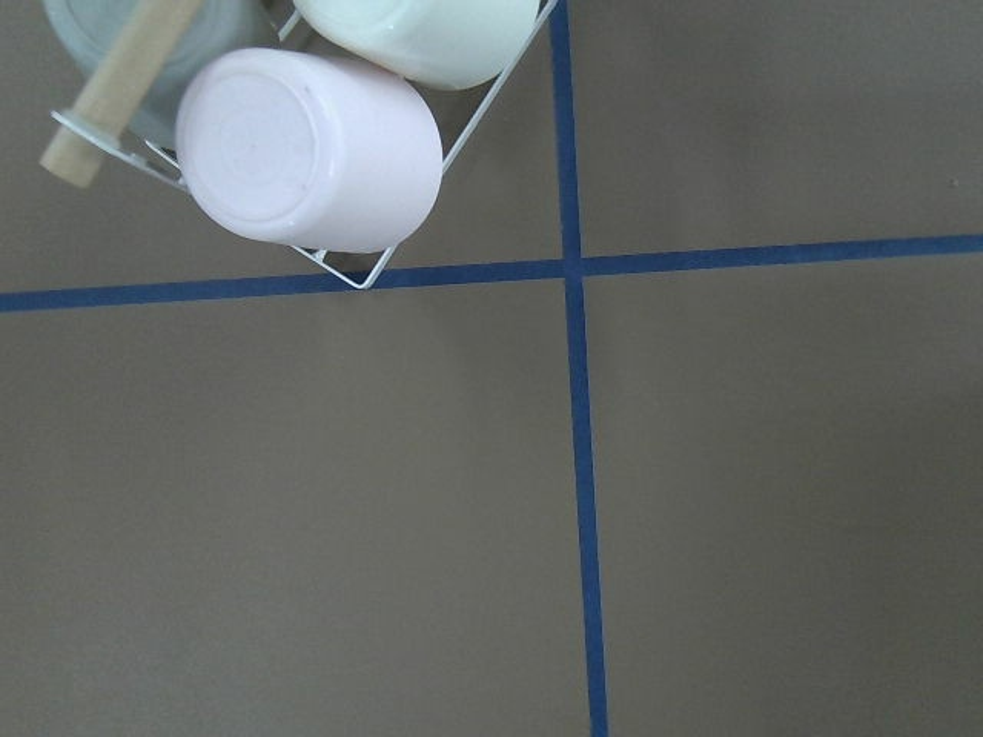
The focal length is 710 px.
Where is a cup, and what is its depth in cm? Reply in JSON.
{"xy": [309, 152], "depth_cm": 21.9}
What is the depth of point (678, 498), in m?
0.393
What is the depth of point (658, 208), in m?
0.381
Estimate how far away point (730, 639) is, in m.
0.399
